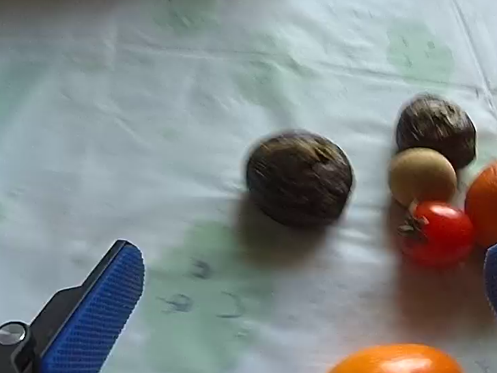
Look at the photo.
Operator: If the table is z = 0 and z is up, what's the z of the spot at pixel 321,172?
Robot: It's 0.8 in up.
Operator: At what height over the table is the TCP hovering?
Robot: The drop is 0.9 in.
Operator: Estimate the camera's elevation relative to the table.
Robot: The camera is at 5.5 in.
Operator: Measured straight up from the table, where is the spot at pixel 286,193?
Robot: It's 0.7 in up.
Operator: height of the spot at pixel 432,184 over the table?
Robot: Its height is 0.7 in.
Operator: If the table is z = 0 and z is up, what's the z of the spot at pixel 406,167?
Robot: Its height is 0.7 in.
